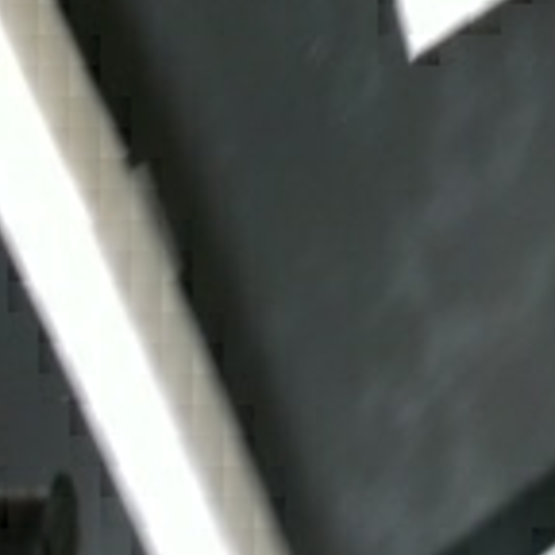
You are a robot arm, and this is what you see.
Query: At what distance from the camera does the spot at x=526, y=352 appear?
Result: 20.3cm
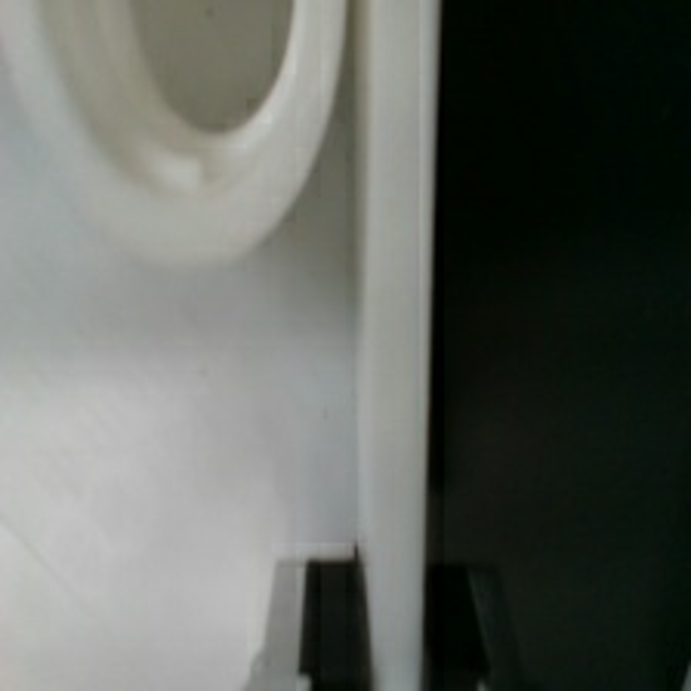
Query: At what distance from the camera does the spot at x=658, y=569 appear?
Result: 11.1cm
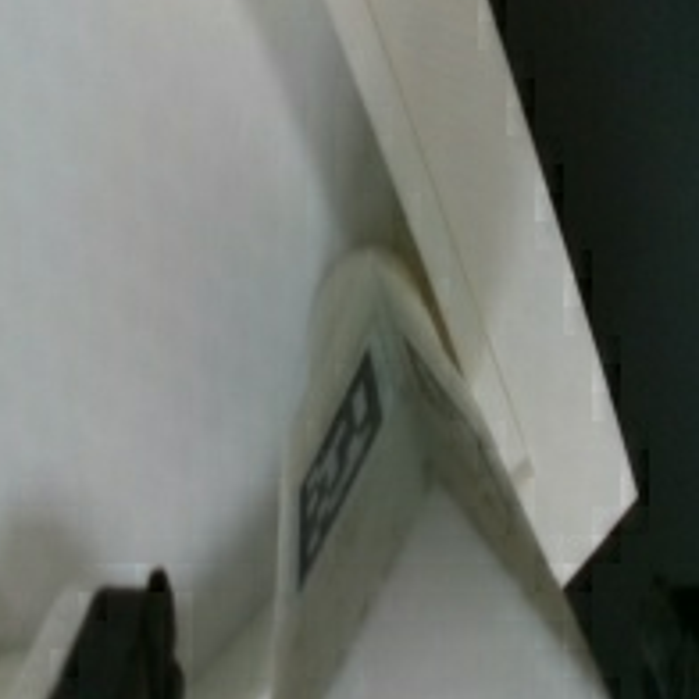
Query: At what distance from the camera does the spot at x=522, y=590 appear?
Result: 6.6cm
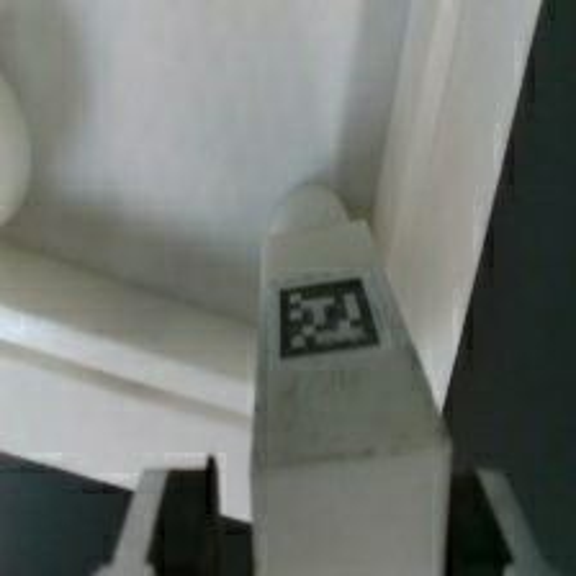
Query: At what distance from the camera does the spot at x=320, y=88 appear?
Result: 13.7cm
